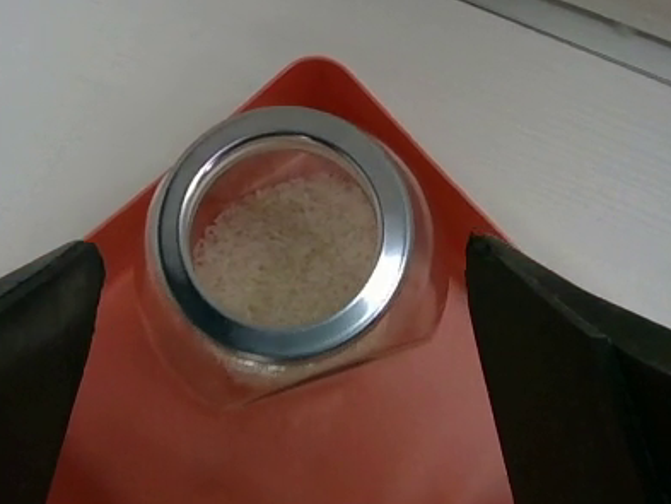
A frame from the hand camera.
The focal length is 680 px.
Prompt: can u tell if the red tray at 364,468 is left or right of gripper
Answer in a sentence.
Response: To line up with the red tray at 364,468, the gripper must shift right.

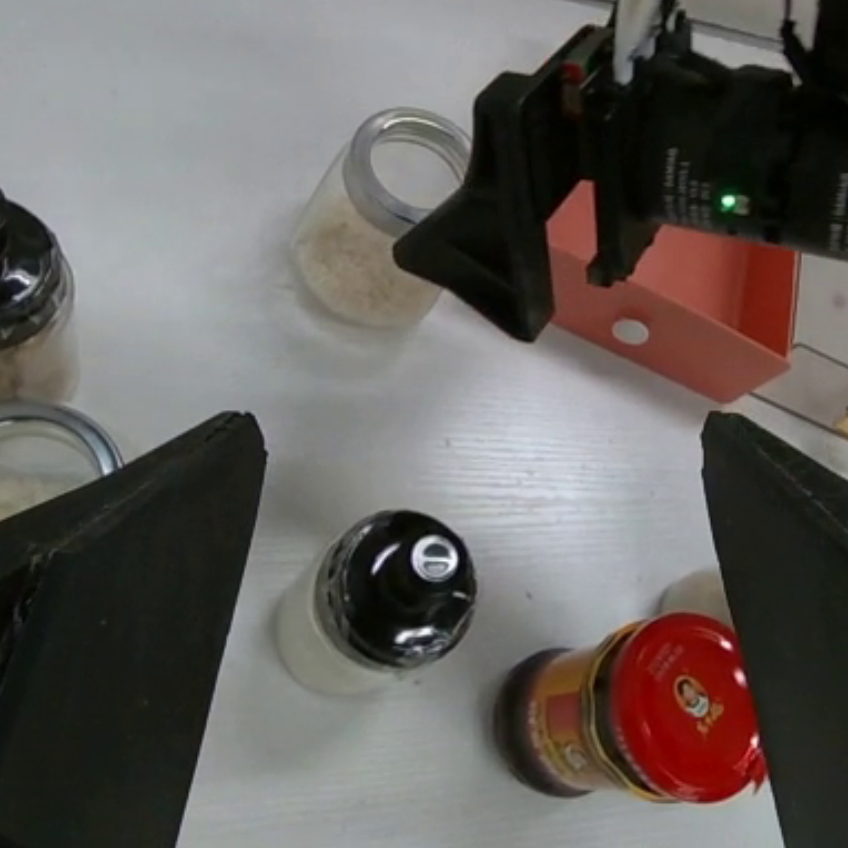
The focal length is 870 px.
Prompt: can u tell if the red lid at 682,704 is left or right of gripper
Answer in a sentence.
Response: To line up with the red lid at 682,704, the gripper must shift right.

